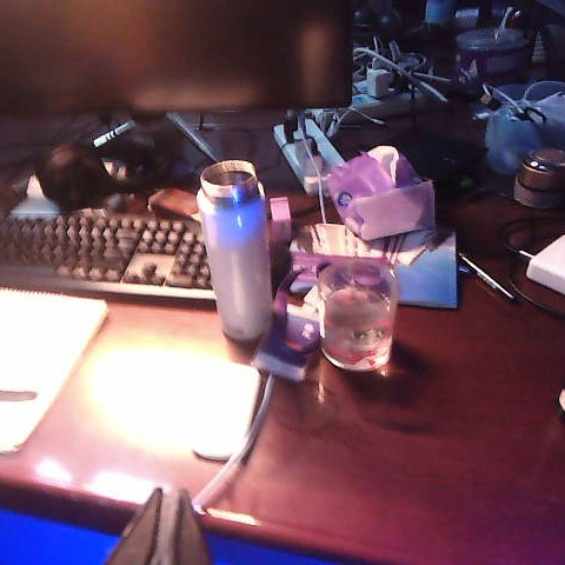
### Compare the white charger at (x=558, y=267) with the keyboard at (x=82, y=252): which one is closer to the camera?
the white charger

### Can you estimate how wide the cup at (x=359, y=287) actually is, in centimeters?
7.2 centimeters

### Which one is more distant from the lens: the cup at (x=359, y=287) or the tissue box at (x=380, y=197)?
the tissue box

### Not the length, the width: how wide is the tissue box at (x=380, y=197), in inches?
5.3 inches

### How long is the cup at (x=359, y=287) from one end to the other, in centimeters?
11.5 centimeters

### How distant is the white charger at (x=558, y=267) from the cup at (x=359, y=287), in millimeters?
255 millimeters

